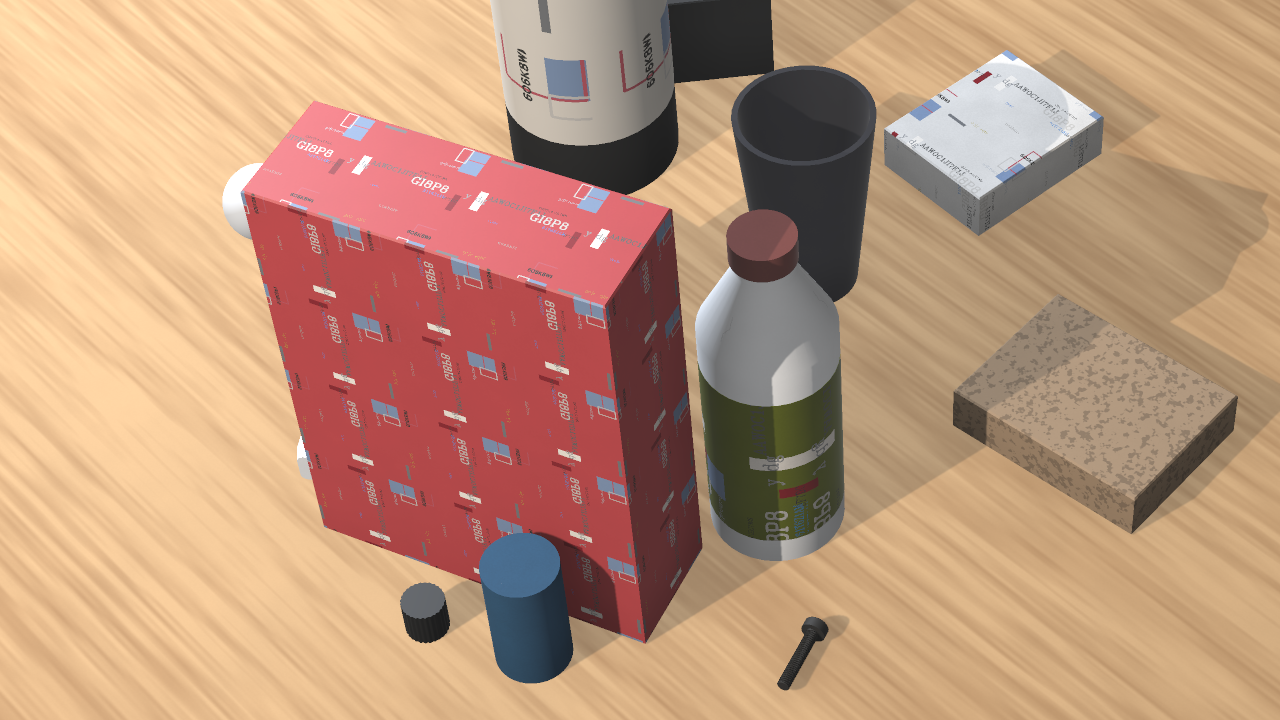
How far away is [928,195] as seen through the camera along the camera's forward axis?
4.702 ft

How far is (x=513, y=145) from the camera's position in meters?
1.463

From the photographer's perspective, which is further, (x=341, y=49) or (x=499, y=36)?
(x=341, y=49)

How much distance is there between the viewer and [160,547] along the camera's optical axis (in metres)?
1.320

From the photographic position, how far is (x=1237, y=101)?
4.812 ft

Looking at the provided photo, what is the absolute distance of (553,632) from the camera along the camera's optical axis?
1232mm

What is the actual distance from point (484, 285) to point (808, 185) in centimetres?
24.4

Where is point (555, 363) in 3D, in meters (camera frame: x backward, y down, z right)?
(-1.138, 0.001, -0.034)

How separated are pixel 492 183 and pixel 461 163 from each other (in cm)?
1.8

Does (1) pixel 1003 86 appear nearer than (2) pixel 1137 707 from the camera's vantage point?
No

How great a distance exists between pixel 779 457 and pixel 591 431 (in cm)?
10.9

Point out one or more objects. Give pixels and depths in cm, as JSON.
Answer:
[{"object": "bolt", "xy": [811, 635], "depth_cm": 124.9}, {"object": "cap", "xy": [425, 612], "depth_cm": 126.0}]

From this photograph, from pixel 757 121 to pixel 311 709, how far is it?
354 millimetres

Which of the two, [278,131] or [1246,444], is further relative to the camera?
[278,131]

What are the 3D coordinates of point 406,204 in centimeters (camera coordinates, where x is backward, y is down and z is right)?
(-114.2, -6.3, -9.5)

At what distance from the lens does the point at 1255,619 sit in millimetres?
1247

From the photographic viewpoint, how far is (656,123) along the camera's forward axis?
56.45 inches

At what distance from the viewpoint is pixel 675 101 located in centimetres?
145.8
